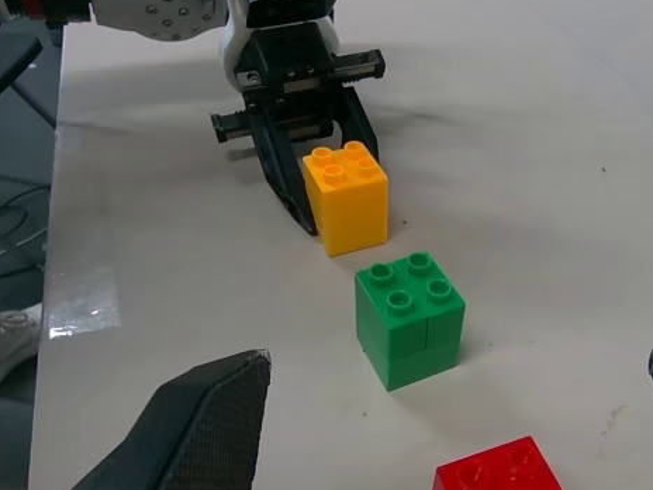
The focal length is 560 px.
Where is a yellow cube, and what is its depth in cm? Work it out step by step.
Location: (345, 179)
Opposite edges: (338, 151), (363, 248)
Span in the image = sqrt((363 - 338)**2 + (248 - 151)**2) = 100 px
Real span ~ 4.5 cm
Depth = focal length * real span / span in the image = 560 * 4.5 / 100 = 25.2 cm
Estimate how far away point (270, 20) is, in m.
0.265
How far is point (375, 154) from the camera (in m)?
0.292
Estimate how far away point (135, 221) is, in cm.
27.2
